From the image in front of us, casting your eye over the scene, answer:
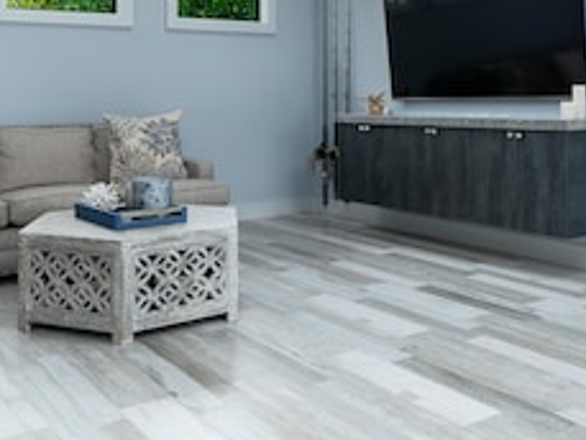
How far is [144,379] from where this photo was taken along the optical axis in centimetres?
296

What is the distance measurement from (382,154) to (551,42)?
4.78 feet

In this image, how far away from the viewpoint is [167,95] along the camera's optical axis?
6.08 meters

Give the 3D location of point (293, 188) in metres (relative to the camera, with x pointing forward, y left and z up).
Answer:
(6.82, -0.01, 0.30)

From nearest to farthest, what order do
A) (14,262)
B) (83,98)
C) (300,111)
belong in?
(14,262) → (83,98) → (300,111)

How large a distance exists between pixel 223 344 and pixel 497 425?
4.10 feet

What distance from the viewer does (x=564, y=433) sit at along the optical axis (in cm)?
244

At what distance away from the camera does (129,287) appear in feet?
10.9

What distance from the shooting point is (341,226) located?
620 centimetres

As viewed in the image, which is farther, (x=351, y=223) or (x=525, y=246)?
(x=351, y=223)

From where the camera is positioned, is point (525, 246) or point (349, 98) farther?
point (349, 98)

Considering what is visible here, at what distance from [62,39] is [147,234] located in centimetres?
277

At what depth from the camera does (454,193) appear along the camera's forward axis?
194 inches

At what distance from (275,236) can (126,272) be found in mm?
2499

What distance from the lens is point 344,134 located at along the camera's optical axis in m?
5.90

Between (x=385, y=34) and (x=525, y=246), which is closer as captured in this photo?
(x=525, y=246)

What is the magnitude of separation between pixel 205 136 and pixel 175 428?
4015 millimetres

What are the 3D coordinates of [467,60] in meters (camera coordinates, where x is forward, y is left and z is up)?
(5.13, -1.19, 1.09)

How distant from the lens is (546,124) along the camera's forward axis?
4.25 m

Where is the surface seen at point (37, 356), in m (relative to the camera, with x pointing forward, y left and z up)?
(3.24, 1.01, -0.52)

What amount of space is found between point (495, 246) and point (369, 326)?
6.69ft

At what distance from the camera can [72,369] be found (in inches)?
121

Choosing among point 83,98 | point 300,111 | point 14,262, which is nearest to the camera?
point 14,262
